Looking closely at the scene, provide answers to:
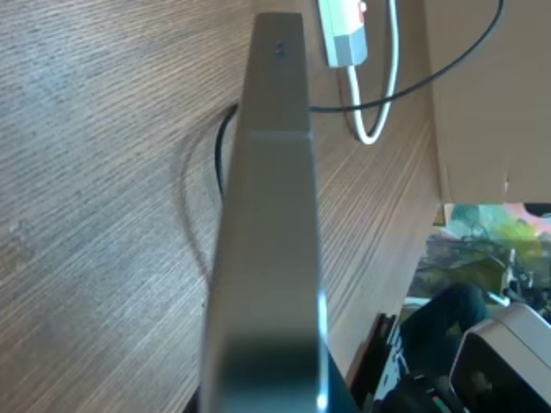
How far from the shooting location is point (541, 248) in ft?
7.855

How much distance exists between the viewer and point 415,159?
0.778m

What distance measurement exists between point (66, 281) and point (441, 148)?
2.529 ft

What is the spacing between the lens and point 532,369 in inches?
6.46

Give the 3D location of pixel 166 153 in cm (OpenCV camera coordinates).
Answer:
(-5.9, -2.9, 29.0)

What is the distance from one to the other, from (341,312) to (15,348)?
36.4 cm

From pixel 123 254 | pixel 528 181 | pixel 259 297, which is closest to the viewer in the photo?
pixel 259 297

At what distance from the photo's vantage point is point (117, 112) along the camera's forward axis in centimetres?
25.6

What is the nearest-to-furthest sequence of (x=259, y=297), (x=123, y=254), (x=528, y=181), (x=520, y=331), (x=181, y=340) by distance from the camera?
(x=259, y=297) → (x=520, y=331) → (x=123, y=254) → (x=181, y=340) → (x=528, y=181)

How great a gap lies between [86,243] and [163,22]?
12.5cm

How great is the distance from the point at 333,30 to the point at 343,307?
267 mm

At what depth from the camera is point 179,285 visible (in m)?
0.305

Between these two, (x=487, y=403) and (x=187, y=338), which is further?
(x=187, y=338)

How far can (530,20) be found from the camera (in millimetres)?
735

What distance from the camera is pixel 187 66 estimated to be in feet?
0.991

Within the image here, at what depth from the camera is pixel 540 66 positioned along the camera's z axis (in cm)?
76.1

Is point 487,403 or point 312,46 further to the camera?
point 312,46

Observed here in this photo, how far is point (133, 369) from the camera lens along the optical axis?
10.79 inches

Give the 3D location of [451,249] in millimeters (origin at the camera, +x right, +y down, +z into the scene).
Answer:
(837, 204, 2538)

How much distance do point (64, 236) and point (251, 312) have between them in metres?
0.190

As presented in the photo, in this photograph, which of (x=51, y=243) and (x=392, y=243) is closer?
(x=51, y=243)

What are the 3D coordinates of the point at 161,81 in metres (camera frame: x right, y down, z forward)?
(-0.061, -0.068, 0.283)

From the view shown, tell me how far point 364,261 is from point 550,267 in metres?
2.045
